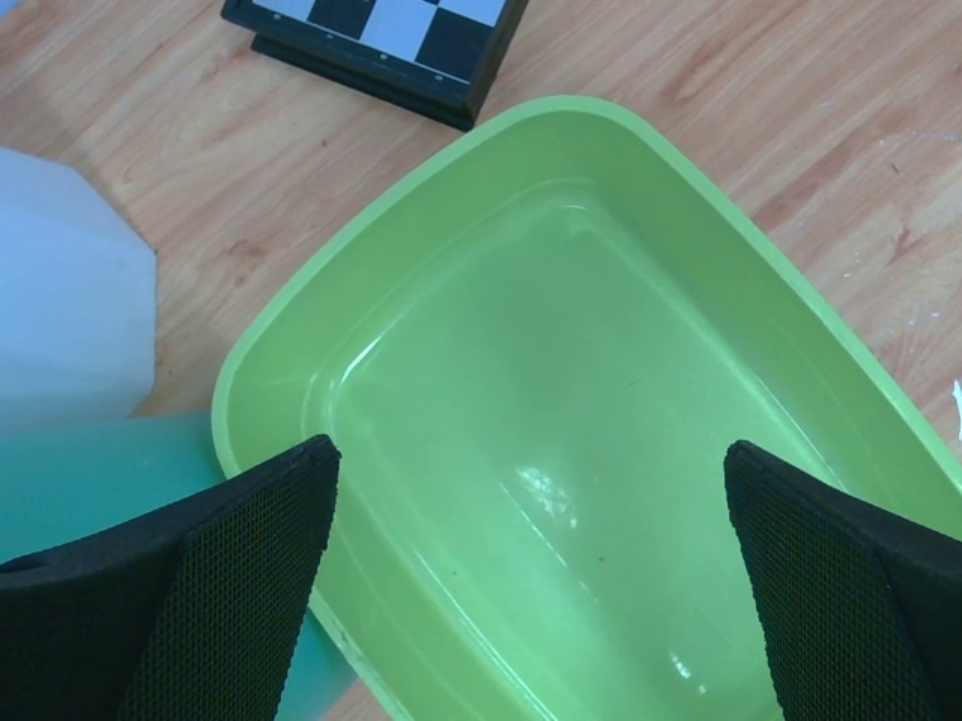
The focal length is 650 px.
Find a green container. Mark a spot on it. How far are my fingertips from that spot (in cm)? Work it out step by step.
Where the fingertips would meet: at (528, 448), depth ~ 14.9 cm
Green container: at (553, 326), depth ~ 39.2 cm
Forward = object depth - fingertip depth = 39.2 - 14.9 = 24.3 cm
Right of the fingertips ~ 1.4 cm
Down from the fingertips ~ -4.3 cm
Distance = sqrt(forward**2 + right**2 + down**2) = sqrt(24.3**2 + 1.4**2 + (-4.3)**2) = 24.7 cm
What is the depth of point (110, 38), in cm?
42.8
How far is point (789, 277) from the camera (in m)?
0.30
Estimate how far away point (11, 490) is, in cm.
25.5
